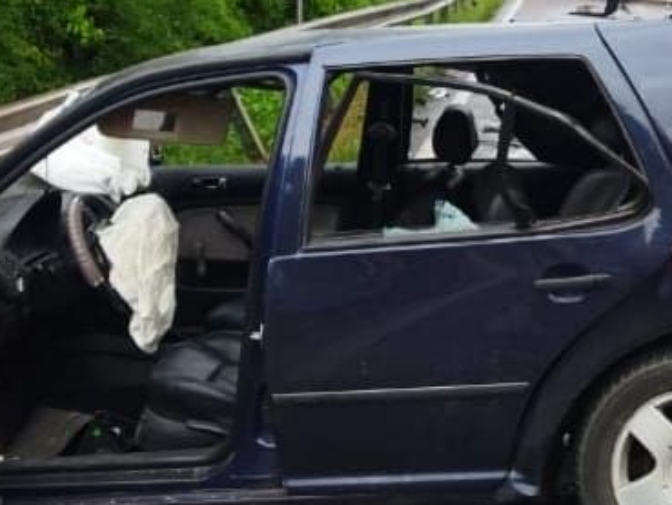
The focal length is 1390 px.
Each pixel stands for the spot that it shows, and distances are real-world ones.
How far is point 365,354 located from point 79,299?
1295mm

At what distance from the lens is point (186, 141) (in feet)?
14.8

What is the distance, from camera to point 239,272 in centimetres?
557

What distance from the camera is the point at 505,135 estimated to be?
176 inches

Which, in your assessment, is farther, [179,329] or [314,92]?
[179,329]

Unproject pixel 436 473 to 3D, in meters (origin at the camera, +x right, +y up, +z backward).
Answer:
(0.30, -0.66, -4.12)

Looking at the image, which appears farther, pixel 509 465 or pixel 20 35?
pixel 20 35

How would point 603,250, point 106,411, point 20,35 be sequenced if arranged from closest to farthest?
point 603,250, point 106,411, point 20,35

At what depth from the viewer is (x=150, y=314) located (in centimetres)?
451

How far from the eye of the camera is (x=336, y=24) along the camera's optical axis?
14968 mm

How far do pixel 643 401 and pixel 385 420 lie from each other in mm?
740

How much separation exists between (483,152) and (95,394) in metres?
1.66

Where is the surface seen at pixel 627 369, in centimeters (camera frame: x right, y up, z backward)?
(84, -34, -405)

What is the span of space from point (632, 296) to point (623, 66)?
67 centimetres

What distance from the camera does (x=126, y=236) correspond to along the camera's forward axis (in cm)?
452

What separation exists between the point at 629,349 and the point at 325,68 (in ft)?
3.98

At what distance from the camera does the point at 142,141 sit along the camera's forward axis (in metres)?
4.64

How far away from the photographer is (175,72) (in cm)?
430

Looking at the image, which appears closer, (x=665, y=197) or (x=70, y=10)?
(x=665, y=197)

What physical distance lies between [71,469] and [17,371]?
69 cm

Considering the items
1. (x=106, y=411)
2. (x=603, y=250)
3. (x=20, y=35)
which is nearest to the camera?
(x=603, y=250)

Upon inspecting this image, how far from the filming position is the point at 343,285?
402cm

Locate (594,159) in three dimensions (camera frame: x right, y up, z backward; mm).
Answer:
(817, 292, -4458)
